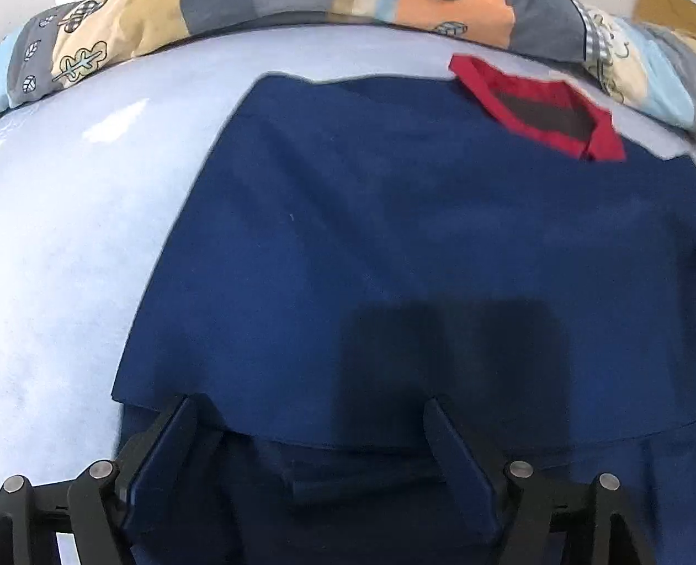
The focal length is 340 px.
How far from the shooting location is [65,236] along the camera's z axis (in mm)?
170

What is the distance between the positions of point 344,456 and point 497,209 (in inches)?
5.14

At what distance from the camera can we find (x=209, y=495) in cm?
8.9

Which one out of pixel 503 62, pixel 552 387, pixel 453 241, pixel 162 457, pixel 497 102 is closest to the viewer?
pixel 162 457

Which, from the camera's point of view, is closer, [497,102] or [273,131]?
[273,131]

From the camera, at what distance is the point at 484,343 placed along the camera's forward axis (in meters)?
0.117

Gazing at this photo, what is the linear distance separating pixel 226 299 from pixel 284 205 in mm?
51

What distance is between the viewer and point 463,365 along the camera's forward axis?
0.370ft

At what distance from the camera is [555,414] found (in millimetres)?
101

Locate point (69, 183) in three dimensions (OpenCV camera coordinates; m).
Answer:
(-0.229, -0.090, 0.206)

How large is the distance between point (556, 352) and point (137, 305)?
0.187 metres

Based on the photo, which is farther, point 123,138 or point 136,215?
point 123,138

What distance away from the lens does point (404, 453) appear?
99 millimetres

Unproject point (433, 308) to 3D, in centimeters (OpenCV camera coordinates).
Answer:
(3.2, 0.9, 12.4)

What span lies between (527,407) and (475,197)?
101 millimetres

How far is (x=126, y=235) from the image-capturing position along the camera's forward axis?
167mm

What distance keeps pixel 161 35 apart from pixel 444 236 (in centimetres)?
55.1

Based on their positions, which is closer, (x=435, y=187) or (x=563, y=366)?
(x=563, y=366)

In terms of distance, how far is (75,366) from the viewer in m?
0.119

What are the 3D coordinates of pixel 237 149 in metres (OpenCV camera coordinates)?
(-0.059, -0.074, 0.170)

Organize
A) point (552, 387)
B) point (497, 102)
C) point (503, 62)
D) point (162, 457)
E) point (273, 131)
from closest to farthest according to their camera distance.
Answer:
point (162, 457), point (552, 387), point (273, 131), point (497, 102), point (503, 62)

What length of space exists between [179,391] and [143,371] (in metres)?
0.019

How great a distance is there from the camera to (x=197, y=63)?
0.339 meters
